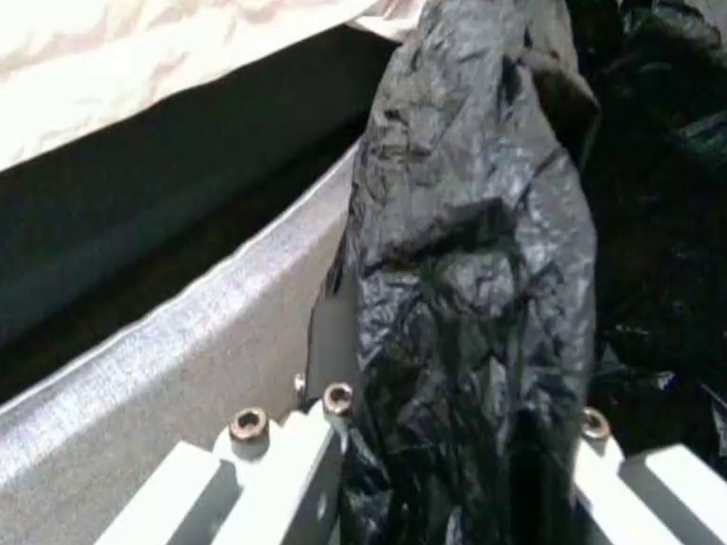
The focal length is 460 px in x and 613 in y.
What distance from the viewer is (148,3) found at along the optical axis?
0.27 meters

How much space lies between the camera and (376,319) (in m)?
0.10

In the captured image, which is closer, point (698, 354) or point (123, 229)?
point (698, 354)

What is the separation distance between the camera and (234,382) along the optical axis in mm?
431

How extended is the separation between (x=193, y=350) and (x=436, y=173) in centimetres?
32.7

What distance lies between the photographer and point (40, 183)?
0.29 metres

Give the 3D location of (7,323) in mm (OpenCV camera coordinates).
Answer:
(-252, 27, 308)

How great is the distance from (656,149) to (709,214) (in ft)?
0.10

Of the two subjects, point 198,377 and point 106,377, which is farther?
point 198,377

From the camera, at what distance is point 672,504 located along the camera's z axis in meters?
0.08

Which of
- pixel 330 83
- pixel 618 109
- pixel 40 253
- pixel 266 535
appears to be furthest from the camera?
pixel 330 83

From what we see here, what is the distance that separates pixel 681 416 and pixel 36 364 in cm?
40.2

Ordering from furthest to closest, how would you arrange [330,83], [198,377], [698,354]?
[330,83]
[198,377]
[698,354]

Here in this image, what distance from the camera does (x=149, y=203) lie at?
363mm

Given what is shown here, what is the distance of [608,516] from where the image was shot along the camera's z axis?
7.7 centimetres

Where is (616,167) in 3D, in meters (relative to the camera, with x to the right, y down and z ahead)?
(0.099, -0.031, 0.184)

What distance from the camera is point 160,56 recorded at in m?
0.30

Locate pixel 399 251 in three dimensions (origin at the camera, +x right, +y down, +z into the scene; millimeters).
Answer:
(7, -3, 97)

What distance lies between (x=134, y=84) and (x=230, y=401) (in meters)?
0.24

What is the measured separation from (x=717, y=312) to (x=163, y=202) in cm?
36.5

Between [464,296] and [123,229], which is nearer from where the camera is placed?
[464,296]

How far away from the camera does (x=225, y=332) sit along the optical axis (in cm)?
40.2

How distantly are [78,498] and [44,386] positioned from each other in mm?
68
